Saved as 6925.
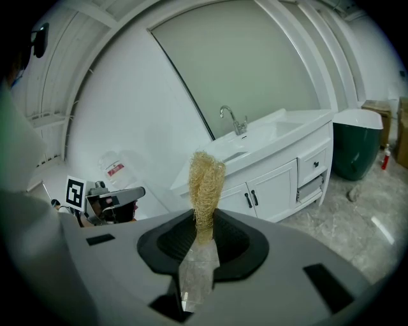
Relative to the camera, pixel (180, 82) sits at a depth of 28.7 inches.
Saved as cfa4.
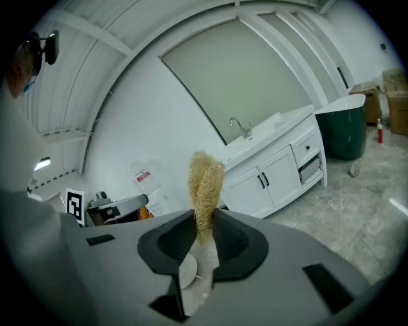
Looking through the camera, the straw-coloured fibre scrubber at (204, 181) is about 4.0 inches away.
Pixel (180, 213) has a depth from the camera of 3.7 inches.
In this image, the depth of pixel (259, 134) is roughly 35.8 inches.
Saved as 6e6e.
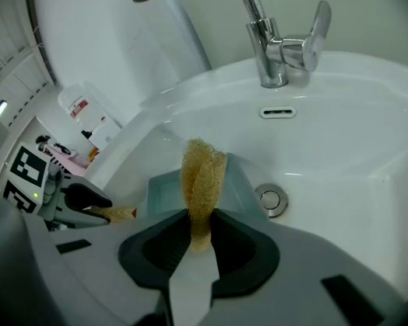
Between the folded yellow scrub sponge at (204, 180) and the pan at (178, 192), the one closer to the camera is the folded yellow scrub sponge.
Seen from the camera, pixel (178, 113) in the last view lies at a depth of 10.4 inches.
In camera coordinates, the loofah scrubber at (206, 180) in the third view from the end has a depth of 4.0 inches.
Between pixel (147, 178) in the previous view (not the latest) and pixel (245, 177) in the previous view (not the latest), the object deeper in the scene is pixel (147, 178) in the previous view (not the latest).
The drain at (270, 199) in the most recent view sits 7.8 inches from the camera.
